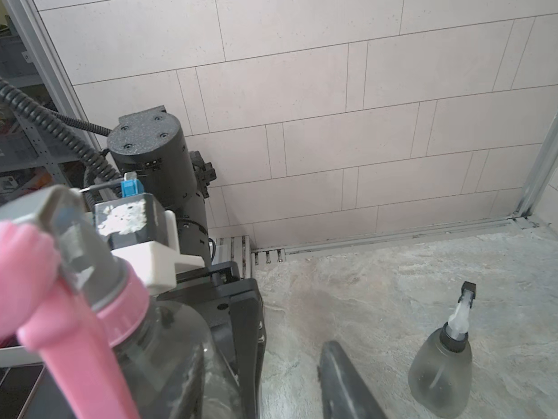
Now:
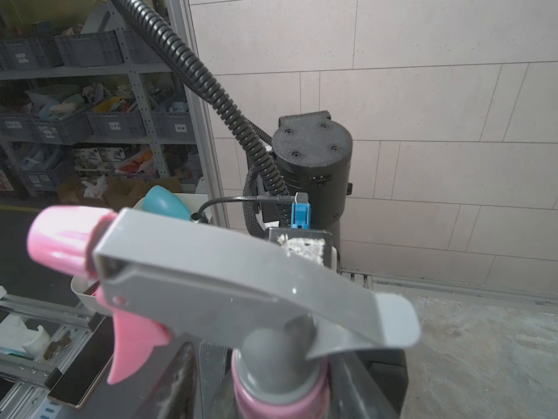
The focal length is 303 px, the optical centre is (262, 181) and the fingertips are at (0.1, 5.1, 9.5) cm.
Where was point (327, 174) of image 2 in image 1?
[157, 158]
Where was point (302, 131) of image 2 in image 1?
[137, 126]
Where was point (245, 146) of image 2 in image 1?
[68, 146]
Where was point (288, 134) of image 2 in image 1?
[124, 131]
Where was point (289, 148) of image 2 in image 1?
[122, 142]
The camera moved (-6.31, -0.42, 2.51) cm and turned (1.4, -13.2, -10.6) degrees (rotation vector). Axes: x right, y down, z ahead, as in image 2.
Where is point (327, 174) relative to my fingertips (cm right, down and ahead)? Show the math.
Match in image 1: (157, 158)
Lens distortion: small
With the camera's turn undone = (157, 158) rotated by (-1.4, 13.2, 10.6) degrees = (235, 155)
Shift in x = 235 − 327 = -92 px
Pixels from centre = 235 − 262 = -27 px
Depth = (focal length × move right − pixels from centre × move ahead) / shift = (303 × (-6.31) − (-27) × 2.51) / (-92) = (-1911.93 − (-67.77)) / (-92) = -1844.16 / (-92) = 20.0 cm
Right of the camera = (x − centre x) × depth / focal length = (327 − 262) × 20.0 / 303 = 4.3 cm
Down from the camera = (y − centre y) × depth / focal length = (174 − 181) × 20.0 / 303 = -0.5 cm
From the fingertips = (right, down, depth) − fingertips = (4.3, -0.5, 20.0) − (0.1, 5.1, 9.5) = (4.2, -5.6, 10.5) cm
Is that point where the fingertips would close? no
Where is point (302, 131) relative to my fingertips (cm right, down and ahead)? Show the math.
Match in image 1: (137, 126)
Lens distortion: small
With the camera's turn undone = (137, 126) rotated by (-1.4, 13.2, 10.6) degrees = (223, 122)
Shift in x = 223 − 302 = -79 px
Pixels from centre = 223 − 262 = -39 px
Depth = (focal length × move right − pixels from centre × move ahead) / shift = (303 × (-6.31) − (-39) × 2.51) / (-79) = (-1911.93 − (-97.89)) / (-79) = -1814.04 / (-79) = 23.0 cm
Right of the camera ≈ 3.0 cm
Down from the camera ≈ -3.5 cm
From the fingertips = (right, down, depth) − fingertips = (3.0, -3.5, 23.0) − (0.1, 5.1, 9.5) = (2.9, -8.6, 13.5) cm
Is that point where the fingertips would close? no
